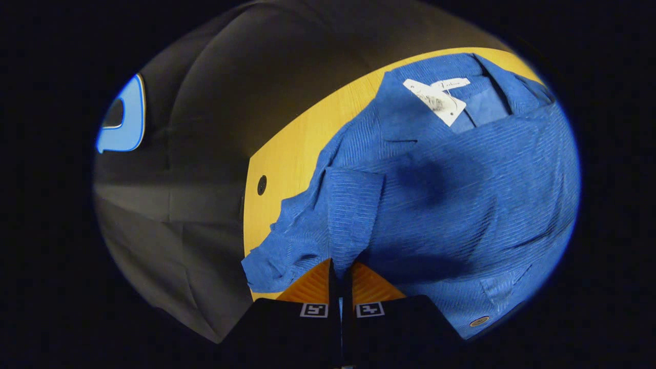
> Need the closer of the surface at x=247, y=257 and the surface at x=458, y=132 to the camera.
the surface at x=458, y=132
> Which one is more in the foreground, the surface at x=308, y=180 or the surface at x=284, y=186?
the surface at x=308, y=180
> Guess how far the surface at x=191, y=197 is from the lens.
about 19.6 inches
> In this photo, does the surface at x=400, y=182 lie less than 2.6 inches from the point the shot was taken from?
no
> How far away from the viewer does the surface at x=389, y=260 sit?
about 5.4 inches
